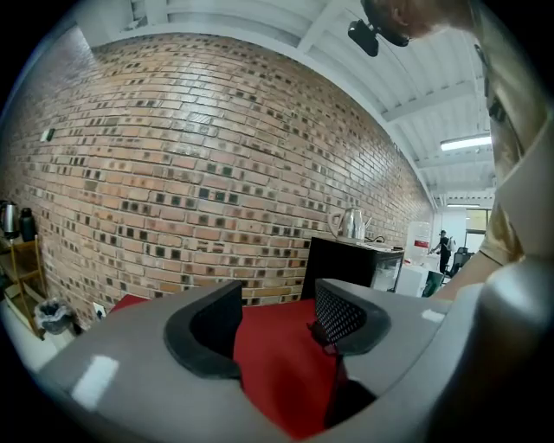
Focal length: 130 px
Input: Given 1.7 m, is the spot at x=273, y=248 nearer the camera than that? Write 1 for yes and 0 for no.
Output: 1
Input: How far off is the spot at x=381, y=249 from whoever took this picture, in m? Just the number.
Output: 0.43
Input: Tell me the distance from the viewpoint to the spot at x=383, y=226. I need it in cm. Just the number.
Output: 117
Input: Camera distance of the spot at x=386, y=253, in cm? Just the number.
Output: 41
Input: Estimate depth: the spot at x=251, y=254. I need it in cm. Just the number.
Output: 64
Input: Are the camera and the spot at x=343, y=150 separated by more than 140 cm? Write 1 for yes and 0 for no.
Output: 0
